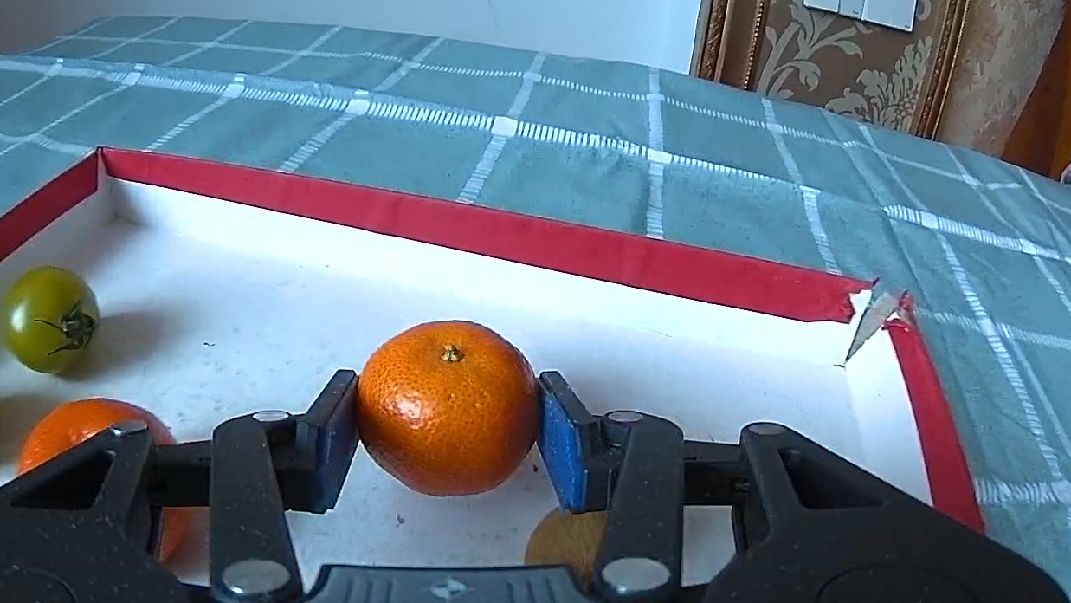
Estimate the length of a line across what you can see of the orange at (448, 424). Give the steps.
Real size ≈ 3.6 cm
Edges: (448, 321), (448, 495)
Size in pixels = 495 − 321 = 174 px
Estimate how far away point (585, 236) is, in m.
0.215
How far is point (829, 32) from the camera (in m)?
0.653
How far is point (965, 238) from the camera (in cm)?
30.0
